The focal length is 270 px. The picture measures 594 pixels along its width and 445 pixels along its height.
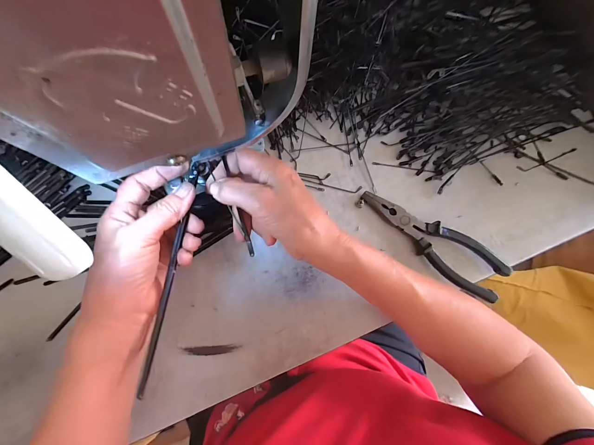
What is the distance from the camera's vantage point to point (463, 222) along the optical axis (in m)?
0.32

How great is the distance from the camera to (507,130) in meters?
0.33

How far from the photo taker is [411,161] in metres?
0.33

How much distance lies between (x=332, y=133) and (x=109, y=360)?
0.995 ft

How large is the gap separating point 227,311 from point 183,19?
0.26 m

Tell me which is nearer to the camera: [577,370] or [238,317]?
[238,317]

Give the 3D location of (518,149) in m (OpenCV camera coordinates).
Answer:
(0.277, -0.091, 0.337)

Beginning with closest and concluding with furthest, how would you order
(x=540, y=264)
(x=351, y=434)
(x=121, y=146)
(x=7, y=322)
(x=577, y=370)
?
(x=121, y=146), (x=351, y=434), (x=7, y=322), (x=577, y=370), (x=540, y=264)

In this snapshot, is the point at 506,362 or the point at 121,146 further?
the point at 506,362

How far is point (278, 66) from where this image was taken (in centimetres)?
15.1

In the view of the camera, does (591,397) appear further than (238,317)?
Yes

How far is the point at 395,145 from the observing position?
328mm

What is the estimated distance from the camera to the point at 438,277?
1.017 feet

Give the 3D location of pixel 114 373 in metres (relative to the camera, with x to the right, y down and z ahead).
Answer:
(-0.134, 0.111, 0.198)

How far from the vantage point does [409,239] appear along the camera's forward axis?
31.1 cm

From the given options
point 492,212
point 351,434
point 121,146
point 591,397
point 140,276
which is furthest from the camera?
point 591,397

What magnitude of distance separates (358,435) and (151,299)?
0.20m

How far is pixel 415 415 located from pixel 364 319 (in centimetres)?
9.3

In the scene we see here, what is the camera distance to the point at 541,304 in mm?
862

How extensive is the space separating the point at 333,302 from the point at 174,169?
0.21 meters

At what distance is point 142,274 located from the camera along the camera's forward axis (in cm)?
19.8

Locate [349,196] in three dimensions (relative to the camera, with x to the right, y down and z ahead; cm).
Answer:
(6.1, -3.0, 31.7)

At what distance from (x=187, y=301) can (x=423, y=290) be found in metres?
0.23
